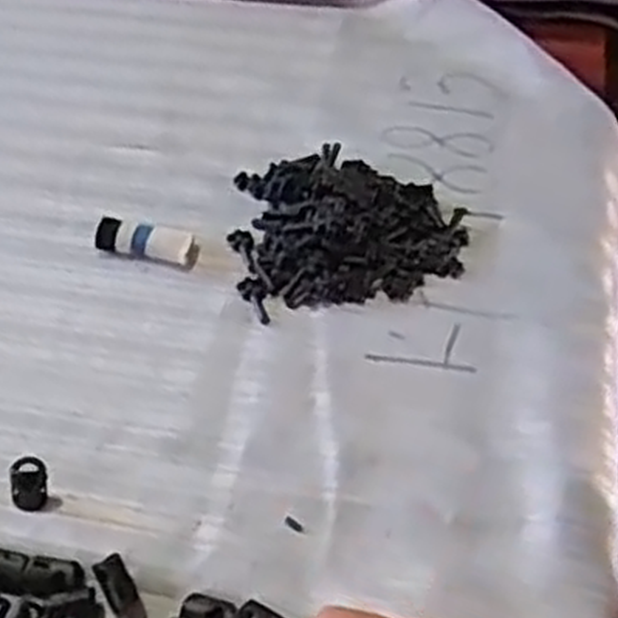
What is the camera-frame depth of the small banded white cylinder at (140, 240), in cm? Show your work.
Edge pixels: (94, 232), (198, 252)
Physical size parallel to the image plane ≈ 5.2 cm
Size in the image = sqrt((198 - 94)^2 + (252 - 232)^2) = 106 px
Focal length ≈ 1030 px
Distance from the camera = focal length * physical size / size in the image = 1030 * 5.2 / 106 = 50.5 cm
